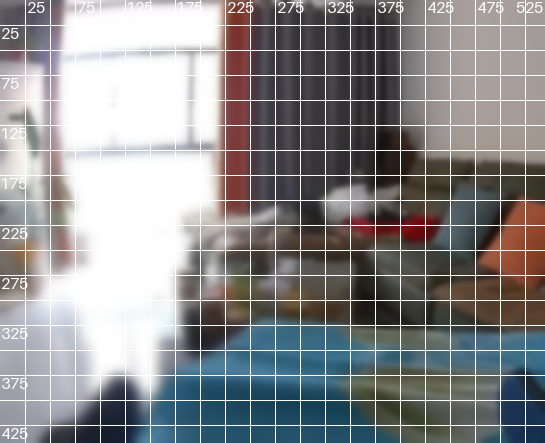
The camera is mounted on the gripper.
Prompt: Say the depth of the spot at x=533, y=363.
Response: approximately 0.35 meters

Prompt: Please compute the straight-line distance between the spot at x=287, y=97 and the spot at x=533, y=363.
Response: approximately 3.50 meters

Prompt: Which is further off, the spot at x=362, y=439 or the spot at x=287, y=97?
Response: the spot at x=287, y=97

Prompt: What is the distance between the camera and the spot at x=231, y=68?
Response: approximately 3.52 meters

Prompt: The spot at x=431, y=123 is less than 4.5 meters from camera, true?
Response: yes

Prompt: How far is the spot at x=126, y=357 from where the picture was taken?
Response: approximately 1.98 meters

